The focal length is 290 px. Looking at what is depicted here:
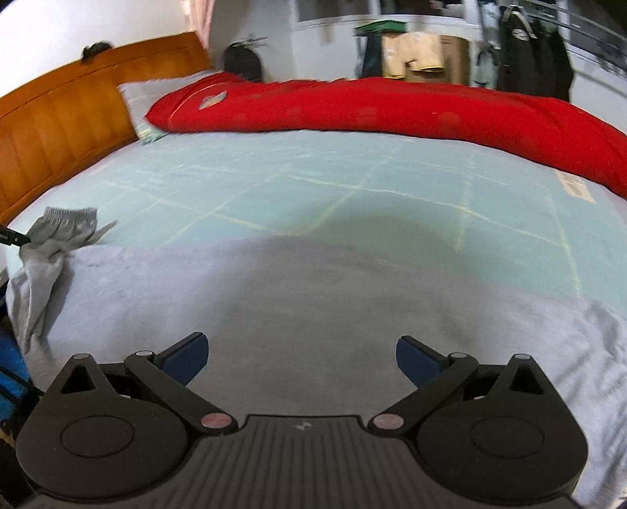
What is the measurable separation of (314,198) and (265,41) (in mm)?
2380

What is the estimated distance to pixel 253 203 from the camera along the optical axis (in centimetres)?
39.2

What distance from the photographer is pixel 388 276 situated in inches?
9.02

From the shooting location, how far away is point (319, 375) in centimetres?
17.8

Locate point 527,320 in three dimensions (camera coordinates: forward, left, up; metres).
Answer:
(0.172, -0.164, -0.037)

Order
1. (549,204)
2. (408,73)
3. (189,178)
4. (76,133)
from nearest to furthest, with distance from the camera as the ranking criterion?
1. (549,204)
2. (189,178)
3. (76,133)
4. (408,73)

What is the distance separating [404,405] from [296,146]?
614 mm

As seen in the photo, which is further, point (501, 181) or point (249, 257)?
point (501, 181)

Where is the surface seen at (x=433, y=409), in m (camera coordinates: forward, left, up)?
(0.060, -0.030, -0.034)

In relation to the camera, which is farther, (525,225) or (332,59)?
(332,59)

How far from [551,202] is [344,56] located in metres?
2.42

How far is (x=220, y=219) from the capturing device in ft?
1.21

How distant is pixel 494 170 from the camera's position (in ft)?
1.40

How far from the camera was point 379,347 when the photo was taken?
18.5 centimetres

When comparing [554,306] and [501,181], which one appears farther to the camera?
[501,181]

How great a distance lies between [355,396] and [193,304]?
15.4 centimetres

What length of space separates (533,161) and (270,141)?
624 millimetres

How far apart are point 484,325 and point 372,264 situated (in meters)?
0.10

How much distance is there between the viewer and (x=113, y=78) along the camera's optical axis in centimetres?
94.9

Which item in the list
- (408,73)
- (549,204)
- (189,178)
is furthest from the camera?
(408,73)

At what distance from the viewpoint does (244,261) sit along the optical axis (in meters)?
0.27

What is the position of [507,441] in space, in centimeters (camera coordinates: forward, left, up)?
(4.5, -4.4, -3.8)

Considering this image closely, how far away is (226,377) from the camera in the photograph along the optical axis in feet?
0.61
